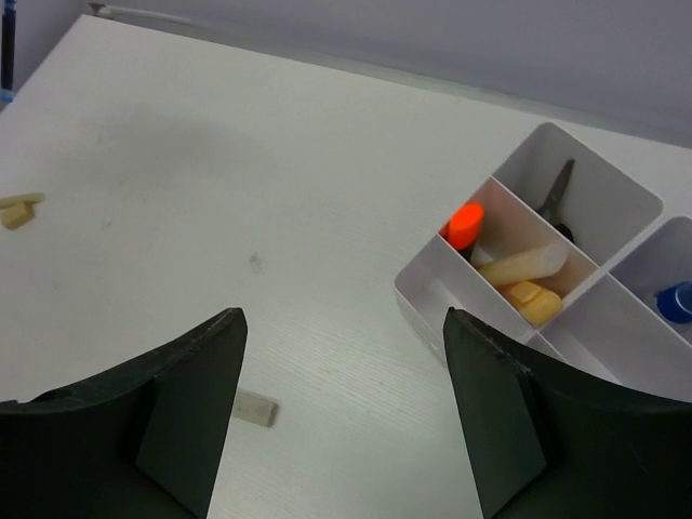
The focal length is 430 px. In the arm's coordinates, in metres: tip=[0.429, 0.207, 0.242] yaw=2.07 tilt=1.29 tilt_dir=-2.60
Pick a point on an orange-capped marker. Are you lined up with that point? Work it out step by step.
Orange-capped marker: pixel (465, 224)
Spot straight below the gripper: (392, 397)
Offset right in the image ≈ 0.063 m
Offset up in the image ≈ 0.100 m
Image right, in the arm's axes = (cos(yaw), sin(yaw)) = (cos(2.07), sin(2.07)) = (-0.479, 0.878)
Image up, in the arm's axes = (-sin(yaw), cos(yaw)) = (-0.878, -0.479)
Move = offset right * image right + offset up * image up = 0.063 * (-0.479, 0.878) + 0.100 * (-0.878, -0.479) = (-0.118, 0.007) m
Goal = tip + move = (0.429, 0.207) + (-0.118, 0.007) = (0.311, 0.214) m
Distance to move = sqrt((-0.118)^2 + 0.007^2) = 0.118 m
Lined up (within 0.02 m)? 0.118 >= 0.02, so no
